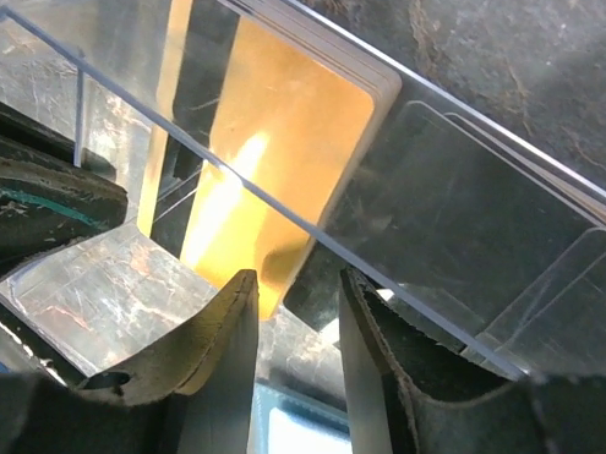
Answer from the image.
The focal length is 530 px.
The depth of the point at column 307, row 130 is 4.9 in.
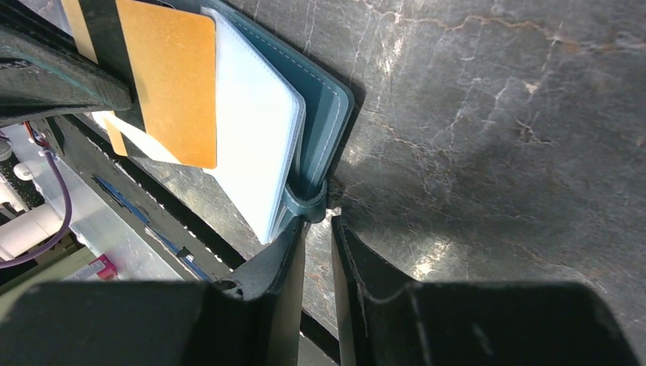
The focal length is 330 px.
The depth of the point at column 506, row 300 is 1.3 in.
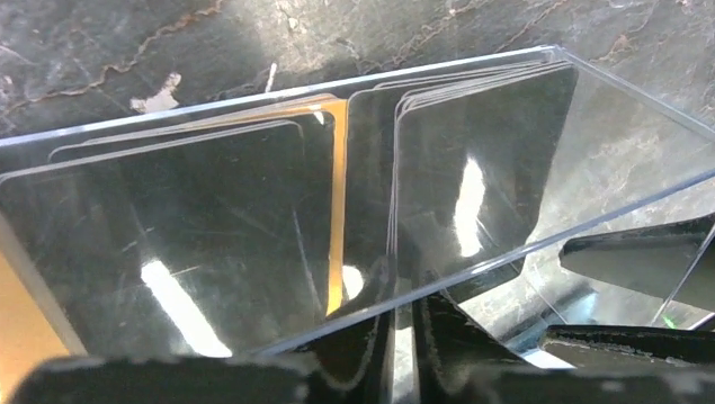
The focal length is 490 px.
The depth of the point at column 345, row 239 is 5.4 in.
